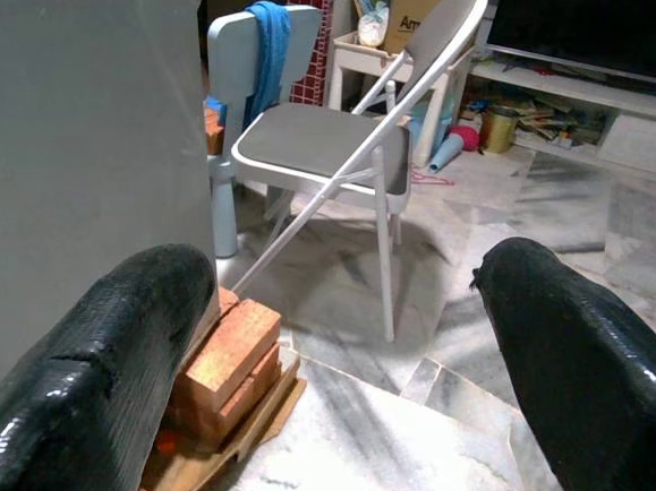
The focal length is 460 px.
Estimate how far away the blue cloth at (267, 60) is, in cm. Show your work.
True size ~ 23.0 cm
Edges: (267, 108), (268, 1)
Apparent size = sqrt((268 - 267)**2 + (108 - 1)**2) = 107 px
Depth = focal length * true size / apparent size = 460 * 23.0 / 107 = 98.9 cm
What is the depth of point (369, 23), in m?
1.770
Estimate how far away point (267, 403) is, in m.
0.832
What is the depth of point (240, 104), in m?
1.068
